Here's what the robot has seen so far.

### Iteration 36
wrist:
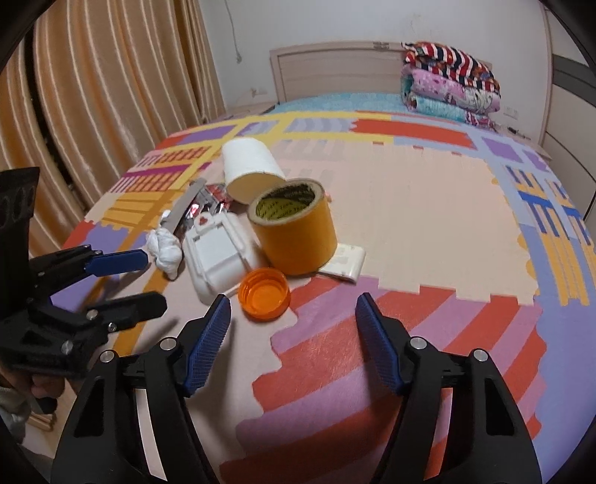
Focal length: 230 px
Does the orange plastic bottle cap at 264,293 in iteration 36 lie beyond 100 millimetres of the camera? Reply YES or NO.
YES

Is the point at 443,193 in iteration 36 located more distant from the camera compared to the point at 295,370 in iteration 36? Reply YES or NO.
YES


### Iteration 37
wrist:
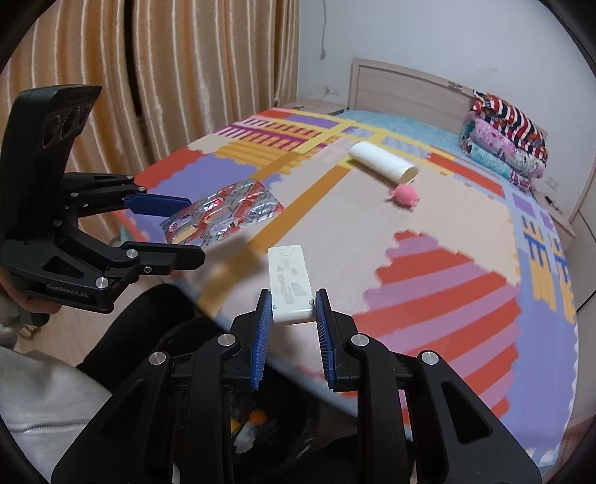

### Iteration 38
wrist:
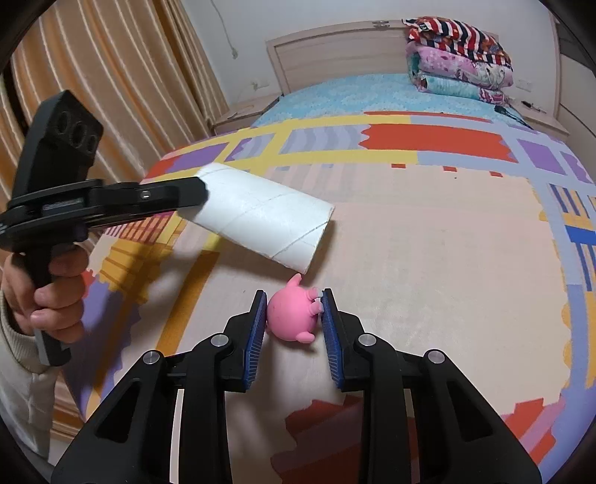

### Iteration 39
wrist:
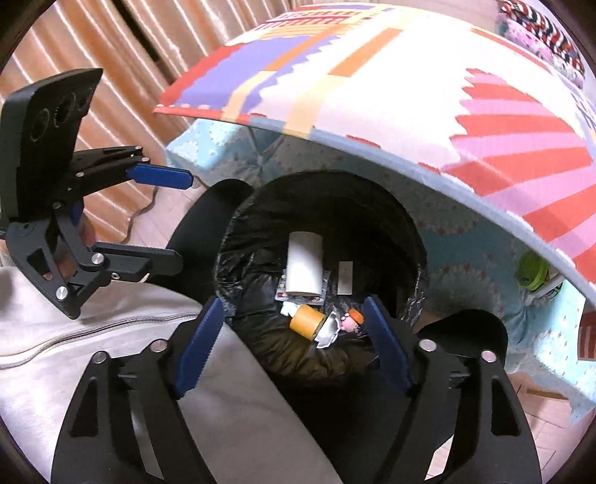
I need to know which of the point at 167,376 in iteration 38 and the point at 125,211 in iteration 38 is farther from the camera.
the point at 125,211 in iteration 38

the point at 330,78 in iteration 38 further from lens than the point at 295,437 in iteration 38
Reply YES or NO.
YES

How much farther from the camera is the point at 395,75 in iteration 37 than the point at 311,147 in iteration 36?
1126 millimetres

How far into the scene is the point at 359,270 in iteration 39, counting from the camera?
367 millimetres

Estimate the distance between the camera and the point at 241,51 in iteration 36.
1457 millimetres

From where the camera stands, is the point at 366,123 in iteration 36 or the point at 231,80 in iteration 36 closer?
the point at 366,123 in iteration 36

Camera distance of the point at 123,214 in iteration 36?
252 millimetres

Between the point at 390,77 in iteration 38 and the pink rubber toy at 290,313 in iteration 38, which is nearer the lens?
the pink rubber toy at 290,313 in iteration 38

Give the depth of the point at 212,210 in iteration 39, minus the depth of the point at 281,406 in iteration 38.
275 millimetres

